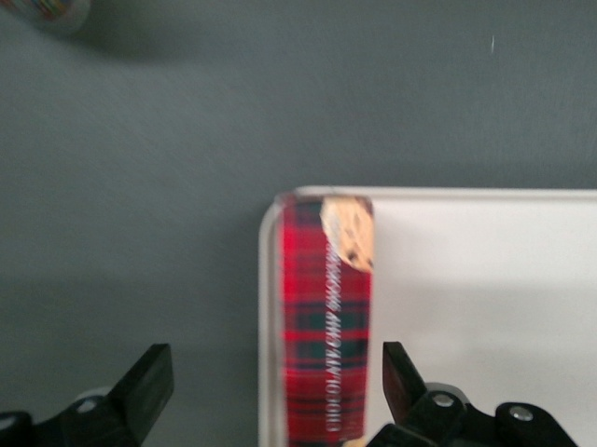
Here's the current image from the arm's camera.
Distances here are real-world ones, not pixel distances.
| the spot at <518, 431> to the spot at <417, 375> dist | 3.3cm |
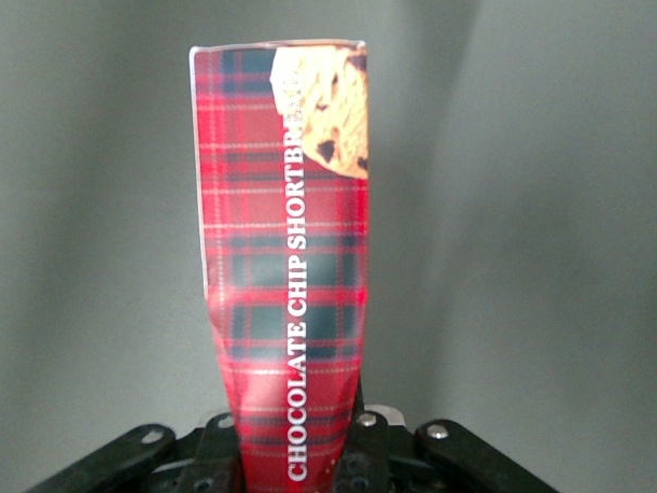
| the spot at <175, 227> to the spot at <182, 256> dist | 2.1cm |
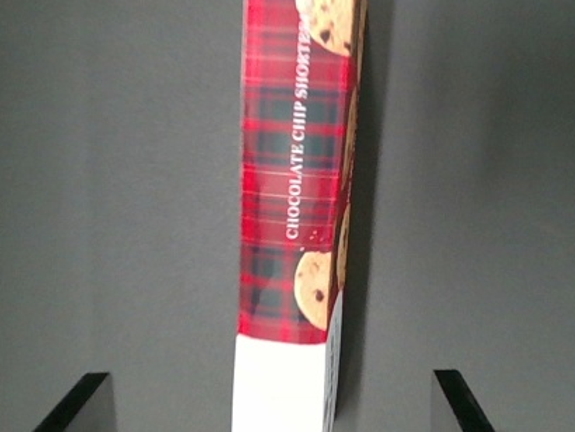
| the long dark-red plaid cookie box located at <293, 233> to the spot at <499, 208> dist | 13.6cm |
